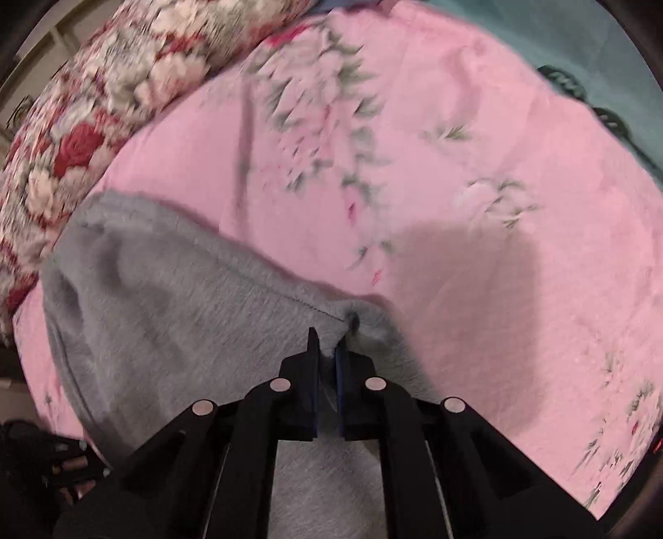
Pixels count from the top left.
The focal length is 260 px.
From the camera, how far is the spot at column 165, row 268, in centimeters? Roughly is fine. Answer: 14 cm
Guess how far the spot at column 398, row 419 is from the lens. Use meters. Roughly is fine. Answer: 0.06 m
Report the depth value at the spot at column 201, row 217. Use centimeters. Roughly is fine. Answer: 17 cm
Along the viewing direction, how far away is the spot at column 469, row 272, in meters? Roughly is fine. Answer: 0.14 m
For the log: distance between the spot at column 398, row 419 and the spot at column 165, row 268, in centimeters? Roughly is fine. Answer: 16 cm
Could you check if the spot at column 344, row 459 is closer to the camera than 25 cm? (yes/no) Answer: yes
